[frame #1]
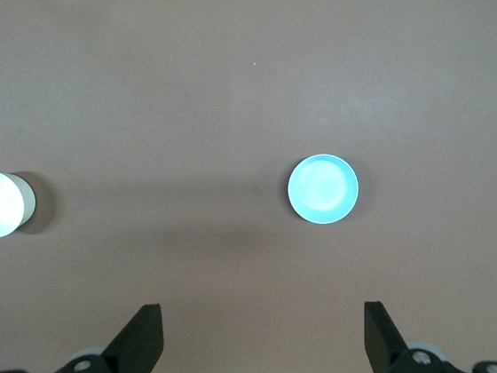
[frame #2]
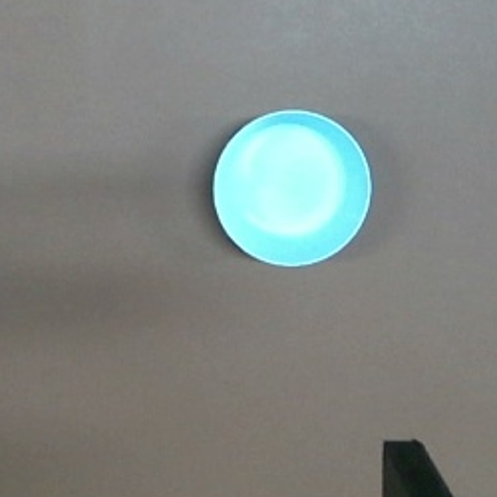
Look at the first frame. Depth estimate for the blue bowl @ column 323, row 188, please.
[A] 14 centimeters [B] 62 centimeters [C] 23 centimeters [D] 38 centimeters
B
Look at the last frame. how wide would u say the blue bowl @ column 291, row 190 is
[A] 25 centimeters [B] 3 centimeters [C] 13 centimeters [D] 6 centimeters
C
